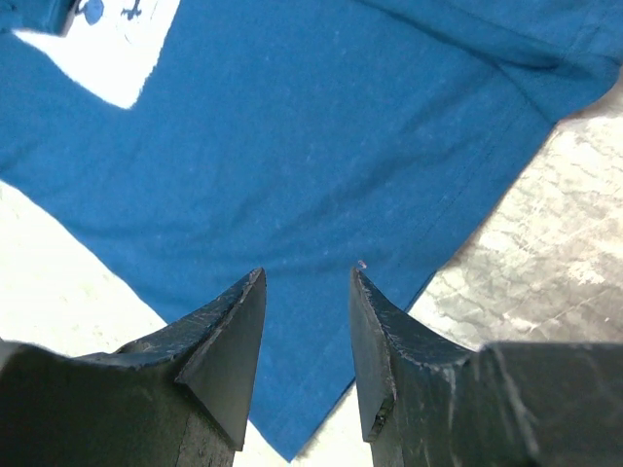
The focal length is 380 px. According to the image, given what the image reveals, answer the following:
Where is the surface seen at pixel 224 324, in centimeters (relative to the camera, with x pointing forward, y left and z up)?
(9.2, 2.3, -2.2)

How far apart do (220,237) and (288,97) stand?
109mm

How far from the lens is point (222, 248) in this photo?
0.907ft

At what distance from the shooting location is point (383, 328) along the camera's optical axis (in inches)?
3.48

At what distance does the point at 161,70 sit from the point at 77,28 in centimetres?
10.3

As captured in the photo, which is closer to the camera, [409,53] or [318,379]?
[409,53]

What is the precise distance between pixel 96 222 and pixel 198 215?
0.107m

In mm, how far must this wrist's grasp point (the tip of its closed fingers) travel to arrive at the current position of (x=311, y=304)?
109

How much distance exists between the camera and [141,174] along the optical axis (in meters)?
0.302

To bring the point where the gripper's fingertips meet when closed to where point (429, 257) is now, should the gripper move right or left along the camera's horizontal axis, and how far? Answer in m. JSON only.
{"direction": "right", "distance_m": 0.069}

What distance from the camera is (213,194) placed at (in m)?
0.277

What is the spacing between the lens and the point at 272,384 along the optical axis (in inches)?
10.50

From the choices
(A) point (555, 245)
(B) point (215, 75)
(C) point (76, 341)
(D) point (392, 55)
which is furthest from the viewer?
(C) point (76, 341)

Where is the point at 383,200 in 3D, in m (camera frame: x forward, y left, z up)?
(0.231, -0.038, 0.019)

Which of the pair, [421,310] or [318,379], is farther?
[318,379]

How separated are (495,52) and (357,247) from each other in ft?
0.424

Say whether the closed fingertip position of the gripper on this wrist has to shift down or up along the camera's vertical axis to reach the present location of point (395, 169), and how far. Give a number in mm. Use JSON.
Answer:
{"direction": "up", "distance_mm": 55}

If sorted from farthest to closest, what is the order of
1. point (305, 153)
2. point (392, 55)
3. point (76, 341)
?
point (76, 341) → point (305, 153) → point (392, 55)

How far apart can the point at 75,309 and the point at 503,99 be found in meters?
0.376

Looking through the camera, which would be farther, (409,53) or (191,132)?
(191,132)

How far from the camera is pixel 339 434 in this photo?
0.251 meters

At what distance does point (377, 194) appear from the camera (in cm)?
23.2

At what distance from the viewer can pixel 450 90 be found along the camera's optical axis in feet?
0.695

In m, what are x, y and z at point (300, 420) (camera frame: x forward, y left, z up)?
(0.258, 0.013, -0.128)

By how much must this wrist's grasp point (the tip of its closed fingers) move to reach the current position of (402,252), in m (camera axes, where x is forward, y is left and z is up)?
(0.078, -0.055, 0.006)

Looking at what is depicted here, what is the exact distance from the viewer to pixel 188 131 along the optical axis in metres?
0.284

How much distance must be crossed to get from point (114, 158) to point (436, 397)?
13.09 inches
